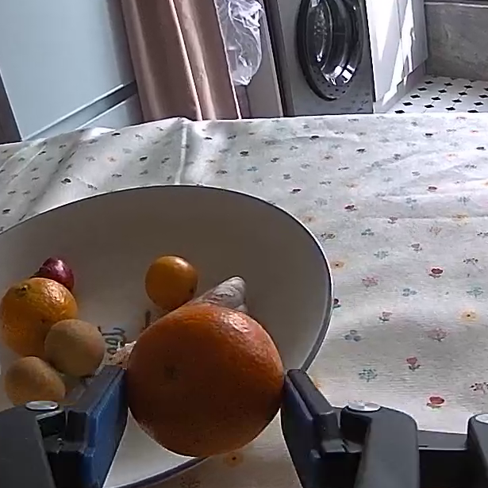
**Suppose a depth sensor read the orange at pixel <205, 367> as exactly as far away as the small yellow fruit at pixel <73, 343>, and the reading for the small yellow fruit at pixel <73, 343> was accurate. Was the reading for the orange at pixel <205, 367> too low or too high?**
too high

**Of the orange at pixel <205, 367> or the small dark red fruit at pixel <55, 267>, which one would someone be wrong to call the one on the left in this photo?**
the orange

**Working up from the photo's lower edge, would the orange at pixel <205, 367> be met sooner than the small dark red fruit at pixel <55, 267>?**
yes

**If someone accidentally deleted half the image and the small yellow fruit at pixel <73, 343> survived, which half went, right or left?**
right

**From the camera's view, which side of the small yellow fruit at pixel <73, 343> should you push, right or left, to slide it away from the orange at pixel <205, 367>?**
right

**Dragging the white bowl at pixel <109, 239> to the right in the image: away from the centre or toward the centre?**
toward the centre

